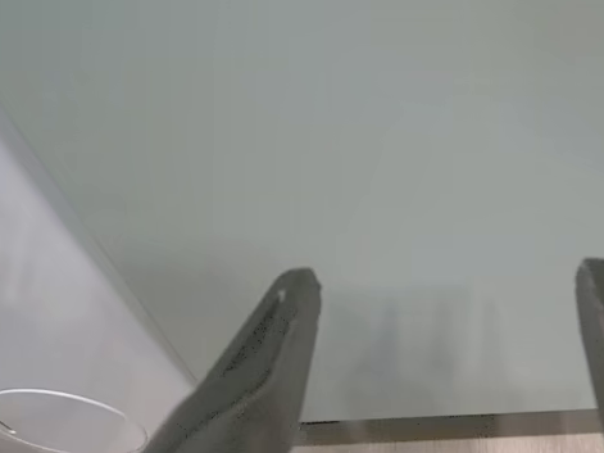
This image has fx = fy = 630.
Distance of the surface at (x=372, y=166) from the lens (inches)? 10.2 inches
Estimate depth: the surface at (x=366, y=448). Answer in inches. 20.1 inches
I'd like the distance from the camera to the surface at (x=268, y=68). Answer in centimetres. 23.1 centimetres
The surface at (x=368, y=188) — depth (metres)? 0.269 metres
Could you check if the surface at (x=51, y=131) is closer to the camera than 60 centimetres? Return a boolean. true
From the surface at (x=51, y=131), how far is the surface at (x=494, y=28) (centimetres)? 17.6 centimetres
